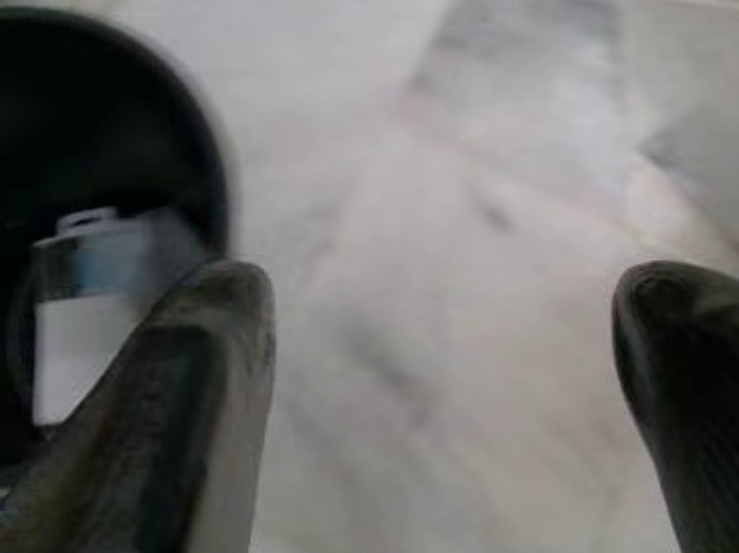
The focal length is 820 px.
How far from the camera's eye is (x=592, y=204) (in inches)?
30.44

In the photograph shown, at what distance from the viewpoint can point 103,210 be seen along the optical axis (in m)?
0.728

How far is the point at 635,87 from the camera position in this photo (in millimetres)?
810

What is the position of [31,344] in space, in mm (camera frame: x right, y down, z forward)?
(-296, 58, 703)

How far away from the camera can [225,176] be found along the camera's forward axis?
18.31 inches

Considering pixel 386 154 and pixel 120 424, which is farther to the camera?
pixel 386 154

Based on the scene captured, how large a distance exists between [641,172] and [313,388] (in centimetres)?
36.9

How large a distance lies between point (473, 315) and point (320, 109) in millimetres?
249

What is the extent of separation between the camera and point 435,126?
2.592ft

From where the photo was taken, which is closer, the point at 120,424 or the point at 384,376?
the point at 120,424

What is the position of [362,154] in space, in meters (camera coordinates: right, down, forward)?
(-0.009, -0.118, 0.783)

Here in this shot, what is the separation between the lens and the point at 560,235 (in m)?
0.763

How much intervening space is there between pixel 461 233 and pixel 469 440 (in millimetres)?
187

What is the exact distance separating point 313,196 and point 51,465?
71.6 cm

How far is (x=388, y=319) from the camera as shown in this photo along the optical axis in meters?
0.739

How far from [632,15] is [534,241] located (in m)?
0.265

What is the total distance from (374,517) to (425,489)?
0.158 feet

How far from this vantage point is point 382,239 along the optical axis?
29.87 inches

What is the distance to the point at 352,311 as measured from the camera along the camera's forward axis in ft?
2.428

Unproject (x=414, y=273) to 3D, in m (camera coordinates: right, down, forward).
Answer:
(0.039, -0.004, 0.751)

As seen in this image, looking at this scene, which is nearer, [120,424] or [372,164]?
[120,424]
